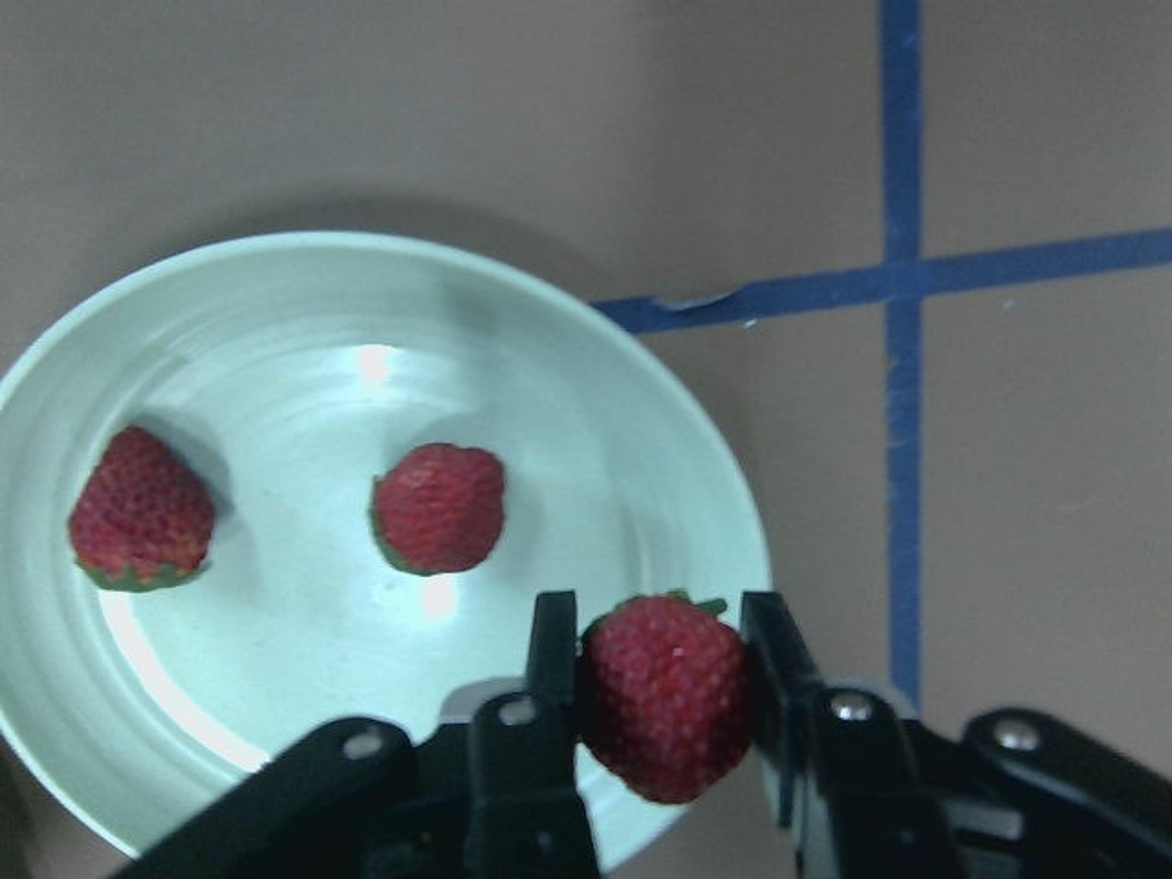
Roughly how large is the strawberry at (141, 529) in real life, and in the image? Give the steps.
Real span ≈ 3.4 cm
Edges: (112, 588), (177, 457)
Apparent span = √((177 − 112)² + (588 − 457)²) = 146 px
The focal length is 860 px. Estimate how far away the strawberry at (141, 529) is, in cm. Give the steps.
Distance from the camera = focal length × real span ÷ apparent span = 860 × 3.4 ÷ 146 = 20.0 cm
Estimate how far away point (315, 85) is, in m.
0.194
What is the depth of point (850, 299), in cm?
22.1
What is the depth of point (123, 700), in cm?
22.9
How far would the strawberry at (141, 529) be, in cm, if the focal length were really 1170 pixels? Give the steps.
Distance from the camera = focal length × real span ÷ apparent span = 1170 × 3.4 ÷ 146 = 27.2 cm
